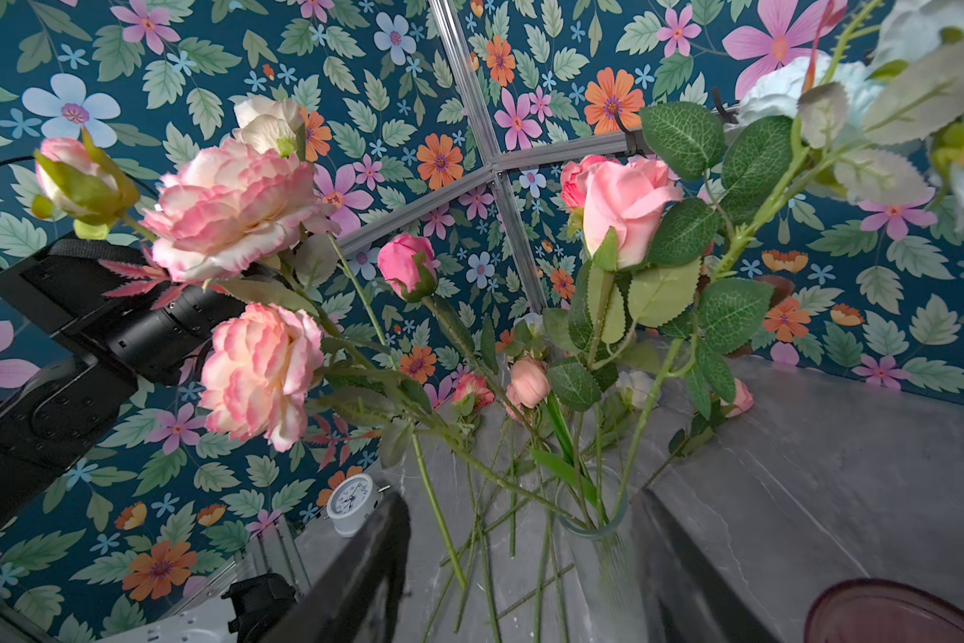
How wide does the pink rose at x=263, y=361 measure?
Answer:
Around 5 centimetres.
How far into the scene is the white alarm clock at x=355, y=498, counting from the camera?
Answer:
Around 67 centimetres.
